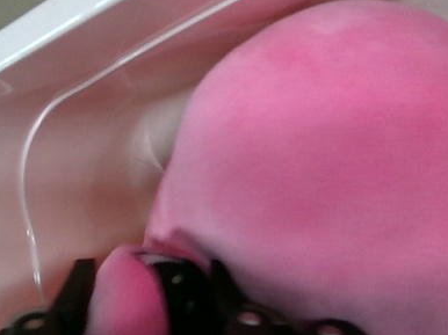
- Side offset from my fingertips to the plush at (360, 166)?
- I'd say 7.1 cm right.
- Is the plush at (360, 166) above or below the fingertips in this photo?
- The plush at (360, 166) appears above the fingertips in the photo.
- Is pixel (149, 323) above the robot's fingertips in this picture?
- No.
